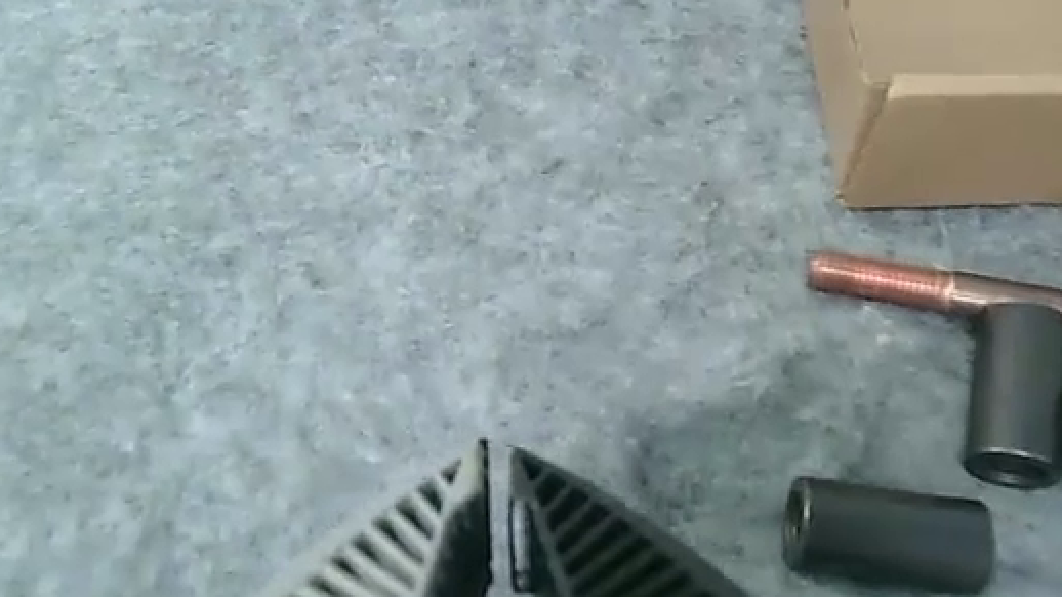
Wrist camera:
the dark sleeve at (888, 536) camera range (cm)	15.7
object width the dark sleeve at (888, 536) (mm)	16
